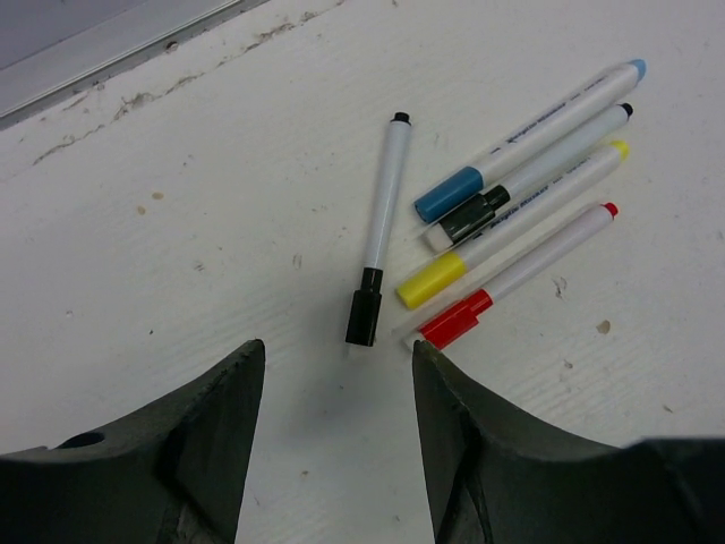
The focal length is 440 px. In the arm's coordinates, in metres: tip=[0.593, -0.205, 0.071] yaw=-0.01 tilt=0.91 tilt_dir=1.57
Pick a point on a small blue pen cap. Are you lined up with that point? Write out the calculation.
Small blue pen cap: pixel (465, 184)
Going straight down, the gripper lands at: (351, 339)
Offset right in the picture ≈ 0.049 m
Offset up in the picture ≈ 0.067 m
Picture right, in the arm's axes = (cos(yaw), sin(yaw)) = (cos(-0.01), sin(-0.01)) = (1.000, -0.010)
Picture up, in the arm's axes = (-sin(yaw), cos(yaw)) = (0.010, 1.000)
Move = offset right · picture right + offset up · picture up = 0.049 · (1.000, -0.010) + 0.067 · (0.010, 1.000) = (0.050, 0.067) m
Target = tip + move = (0.593, -0.205) + (0.050, 0.067) = (0.643, -0.138) m
Length of the move = √(0.050² + 0.067²) = 0.084 m
Lined up (within 0.02 m)? 0.084 ≥ 0.02, so no
